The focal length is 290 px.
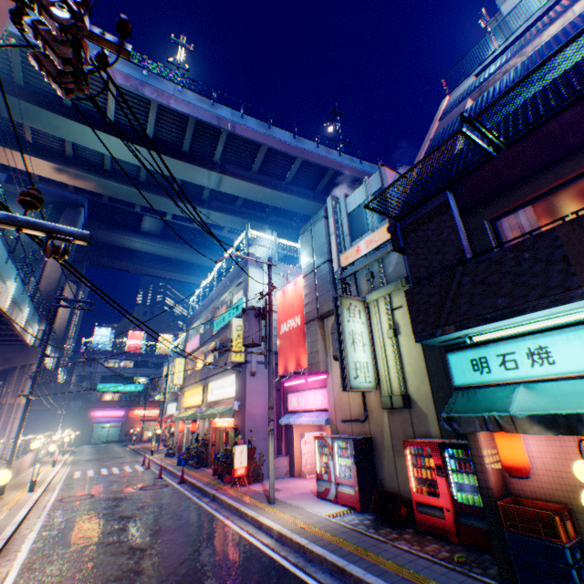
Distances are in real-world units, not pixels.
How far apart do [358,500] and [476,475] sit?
473cm

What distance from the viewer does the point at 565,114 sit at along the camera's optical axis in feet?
16.0

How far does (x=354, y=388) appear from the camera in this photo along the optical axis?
9.66 m

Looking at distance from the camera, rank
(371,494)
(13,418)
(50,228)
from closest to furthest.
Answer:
(50,228) < (371,494) < (13,418)

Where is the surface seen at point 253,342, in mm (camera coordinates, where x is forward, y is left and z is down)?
(11828, 1571, 2051)

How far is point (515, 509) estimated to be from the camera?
5199 millimetres

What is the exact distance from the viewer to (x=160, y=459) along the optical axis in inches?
933

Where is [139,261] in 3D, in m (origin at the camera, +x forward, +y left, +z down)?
(43.38, 22.70, -4.54)

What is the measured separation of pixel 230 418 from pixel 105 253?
35.5 m

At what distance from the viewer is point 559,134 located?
5.24 meters

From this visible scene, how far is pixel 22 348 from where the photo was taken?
976 inches

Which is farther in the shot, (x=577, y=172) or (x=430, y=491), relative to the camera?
(x=430, y=491)

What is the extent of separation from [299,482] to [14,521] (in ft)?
33.9

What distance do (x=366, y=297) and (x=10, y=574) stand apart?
39.9 ft

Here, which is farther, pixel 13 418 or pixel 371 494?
pixel 13 418

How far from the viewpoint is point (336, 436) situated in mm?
10602

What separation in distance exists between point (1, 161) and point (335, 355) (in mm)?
31345

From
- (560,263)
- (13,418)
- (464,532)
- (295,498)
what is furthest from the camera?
(13,418)

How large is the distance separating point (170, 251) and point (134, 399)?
3335 centimetres

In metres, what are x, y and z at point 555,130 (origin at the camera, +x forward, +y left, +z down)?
(5.17, -4.66, -2.85)

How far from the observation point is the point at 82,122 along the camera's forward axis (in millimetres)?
21516

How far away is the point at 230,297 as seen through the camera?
21031 millimetres

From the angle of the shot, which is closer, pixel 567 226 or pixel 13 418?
pixel 567 226
